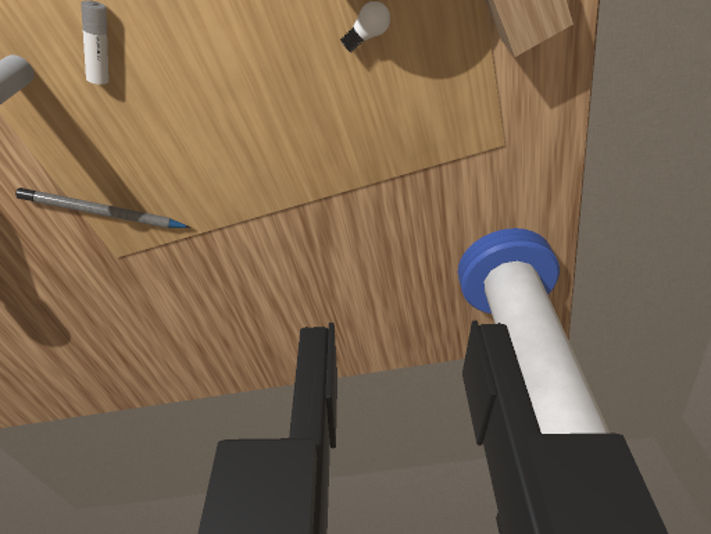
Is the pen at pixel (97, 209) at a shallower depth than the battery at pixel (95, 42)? No
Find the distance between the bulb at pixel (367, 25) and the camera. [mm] 323 mm
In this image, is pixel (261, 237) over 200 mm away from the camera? Yes
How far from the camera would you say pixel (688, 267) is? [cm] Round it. 167 cm
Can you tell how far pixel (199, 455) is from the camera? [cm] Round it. 235 cm
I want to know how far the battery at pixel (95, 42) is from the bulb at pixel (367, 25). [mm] 179 mm
